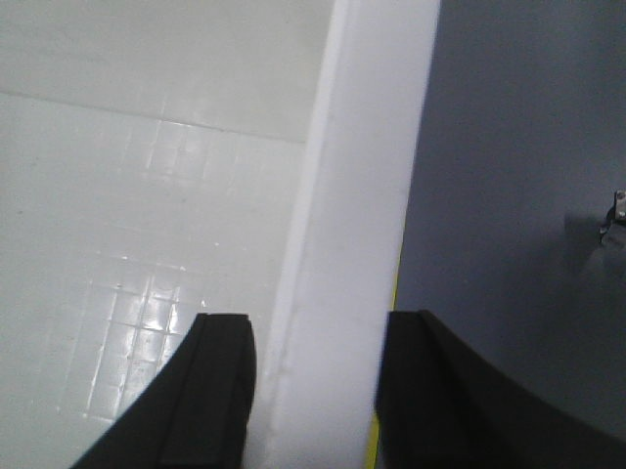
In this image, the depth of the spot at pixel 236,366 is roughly 3.5in.
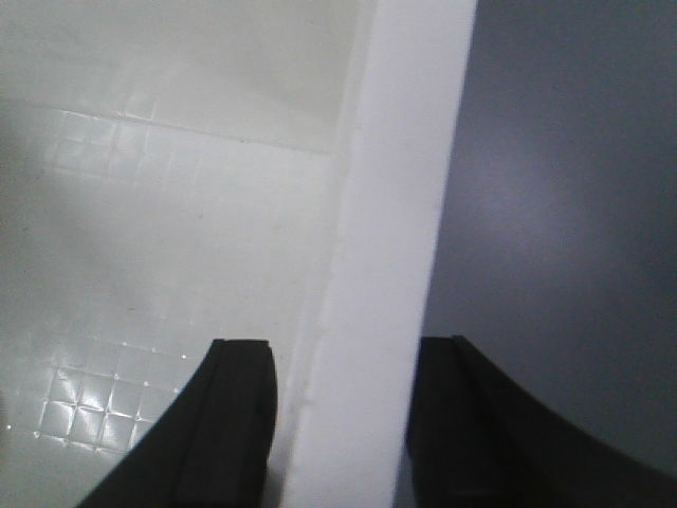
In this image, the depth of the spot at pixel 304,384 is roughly 3.0in.
